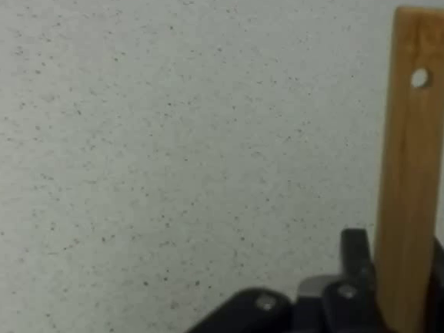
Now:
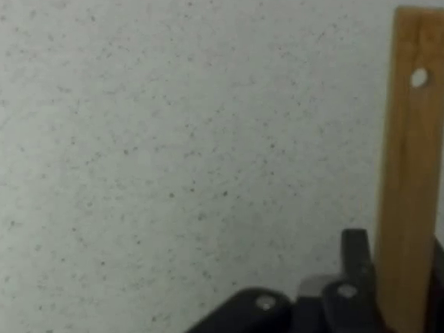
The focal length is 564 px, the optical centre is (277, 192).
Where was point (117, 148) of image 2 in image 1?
[99, 236]
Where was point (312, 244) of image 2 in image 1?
out of view
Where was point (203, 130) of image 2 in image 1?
[182, 222]
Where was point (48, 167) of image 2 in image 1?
[30, 253]
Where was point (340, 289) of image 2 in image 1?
on the gripper
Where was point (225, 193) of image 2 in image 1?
[200, 284]
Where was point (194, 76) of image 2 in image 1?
[175, 170]
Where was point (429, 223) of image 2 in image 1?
on the gripper
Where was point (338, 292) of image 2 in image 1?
on the gripper
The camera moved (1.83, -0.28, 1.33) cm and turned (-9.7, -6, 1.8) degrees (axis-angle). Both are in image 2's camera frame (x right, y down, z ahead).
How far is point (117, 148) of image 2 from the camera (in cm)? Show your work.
In image 1: (99, 236)
Lens distortion: small
With the camera's turn undone = (99, 236) rotated by (9.7, 6, -1.8) degrees = (162, 145)
Shift in x = 162 - 117 = 45 px
Pixels from centre = 162 - 277 = -115 px
Depth = (focal length * move right - pixels from centre * move ahead) / shift = (564 * 1.83 - (-115) * 1.33) / 45 = (1032.12 - (-152.95)) / 45 = 1185.07 / 45 = 26.3 cm
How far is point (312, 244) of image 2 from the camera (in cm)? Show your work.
In image 1: out of view, so can't triangulate
Depth by eye: about 30.0 cm
